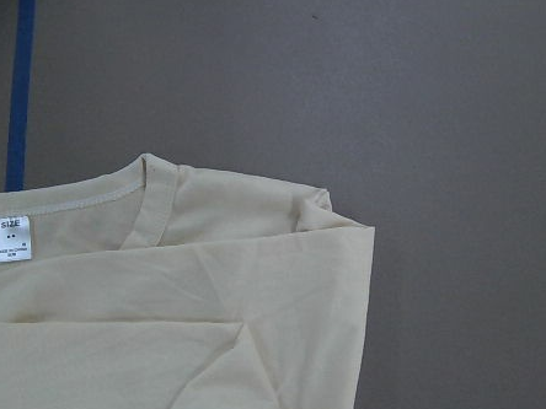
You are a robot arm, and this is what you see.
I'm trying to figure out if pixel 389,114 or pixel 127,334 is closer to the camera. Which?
Pixel 127,334
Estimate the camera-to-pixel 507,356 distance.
Roughly 32.8 centimetres
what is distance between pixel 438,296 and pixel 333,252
Roughly 6.9 centimetres
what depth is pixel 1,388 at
Roughly 30.2 centimetres
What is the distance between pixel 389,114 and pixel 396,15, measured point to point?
Roughly 7.5 centimetres
